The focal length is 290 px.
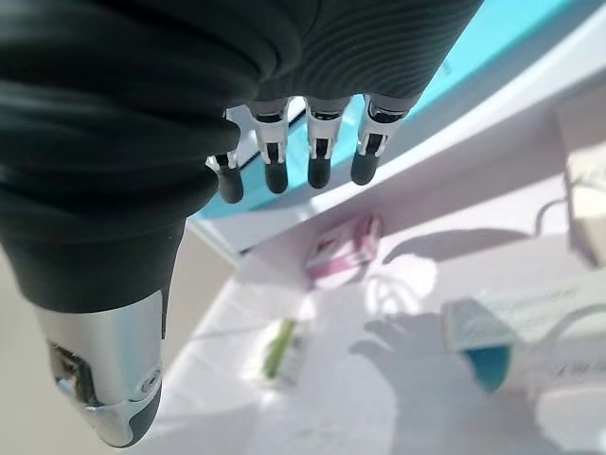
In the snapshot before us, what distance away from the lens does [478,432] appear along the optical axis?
17.5cm

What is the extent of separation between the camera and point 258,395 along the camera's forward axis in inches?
11.69

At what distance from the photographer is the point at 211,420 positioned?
0.27 m

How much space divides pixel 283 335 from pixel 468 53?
0.937ft

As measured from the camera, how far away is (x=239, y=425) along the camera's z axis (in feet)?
0.91

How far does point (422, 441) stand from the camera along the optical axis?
19.1cm

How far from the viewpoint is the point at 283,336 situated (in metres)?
0.32

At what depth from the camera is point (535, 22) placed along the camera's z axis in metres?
0.11

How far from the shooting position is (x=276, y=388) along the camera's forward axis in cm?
29.5

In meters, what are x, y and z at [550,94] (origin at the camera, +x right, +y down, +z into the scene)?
(0.107, -0.058, 0.121)

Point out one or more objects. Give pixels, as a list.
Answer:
- green-and-white box (281, 350)
- pink box (343, 250)

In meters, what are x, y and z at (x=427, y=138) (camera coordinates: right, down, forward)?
(0.070, -0.049, 0.156)
